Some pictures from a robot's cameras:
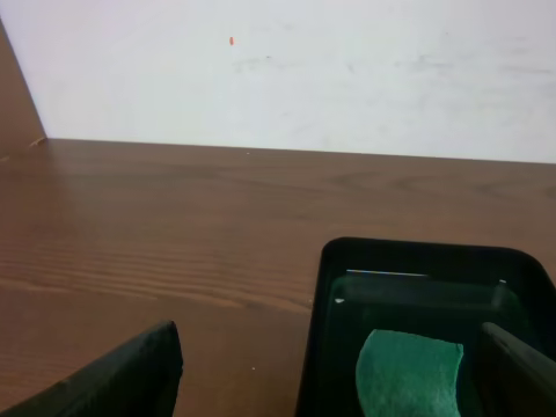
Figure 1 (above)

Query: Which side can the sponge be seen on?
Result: Right.
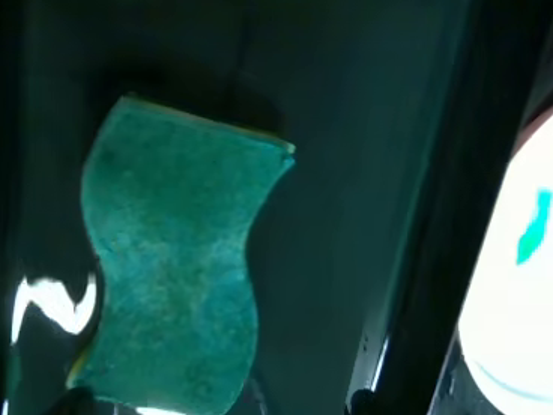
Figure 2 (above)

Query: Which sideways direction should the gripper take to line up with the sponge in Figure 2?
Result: Left.
